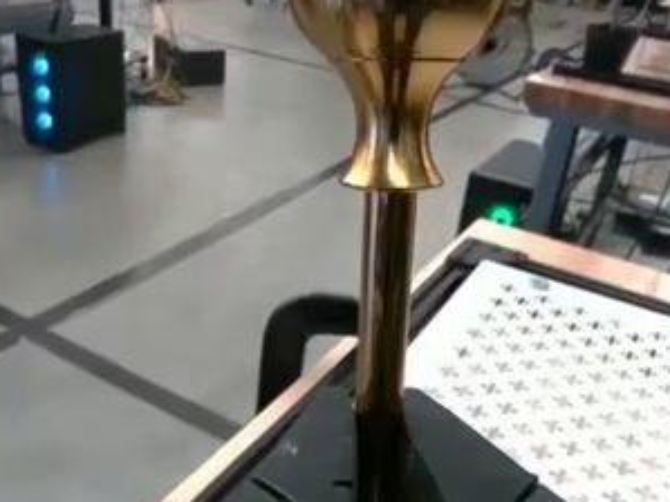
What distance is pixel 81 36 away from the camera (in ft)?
10.96

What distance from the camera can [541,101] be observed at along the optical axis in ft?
5.55

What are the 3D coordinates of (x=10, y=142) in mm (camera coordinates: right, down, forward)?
(-1539, -511, 3408)

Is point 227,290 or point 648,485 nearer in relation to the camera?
point 648,485

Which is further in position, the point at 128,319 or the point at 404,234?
the point at 128,319

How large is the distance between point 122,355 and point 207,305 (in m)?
0.37

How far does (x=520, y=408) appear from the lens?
24.5cm

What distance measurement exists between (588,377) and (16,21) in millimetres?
3720

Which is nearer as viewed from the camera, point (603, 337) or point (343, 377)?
point (603, 337)

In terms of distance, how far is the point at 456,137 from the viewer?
3.84 m

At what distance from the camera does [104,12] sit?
12.848 ft

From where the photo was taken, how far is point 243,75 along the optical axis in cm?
492.8

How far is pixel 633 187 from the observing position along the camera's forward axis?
2.84 meters

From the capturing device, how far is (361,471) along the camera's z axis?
8.9 cm

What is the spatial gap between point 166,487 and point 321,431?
1577 mm

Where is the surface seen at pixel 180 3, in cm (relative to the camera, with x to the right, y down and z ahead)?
(-118.5, -187.3, 563.5)

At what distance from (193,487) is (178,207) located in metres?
2.63
